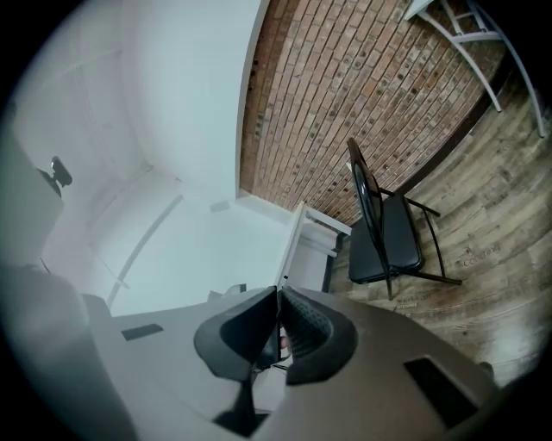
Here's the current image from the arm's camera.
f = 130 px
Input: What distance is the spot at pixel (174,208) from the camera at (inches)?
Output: 50.4 inches or so.
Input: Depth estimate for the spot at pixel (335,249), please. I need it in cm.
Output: Looks like 147.2 centimeters.
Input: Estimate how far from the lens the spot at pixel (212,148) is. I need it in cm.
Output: I'd estimate 95.8 centimeters.
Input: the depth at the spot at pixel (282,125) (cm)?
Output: I'd say 79.7 centimeters.
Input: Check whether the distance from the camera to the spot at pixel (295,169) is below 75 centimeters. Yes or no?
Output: No
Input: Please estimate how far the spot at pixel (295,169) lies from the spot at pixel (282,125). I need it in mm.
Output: Just about 369 millimeters.
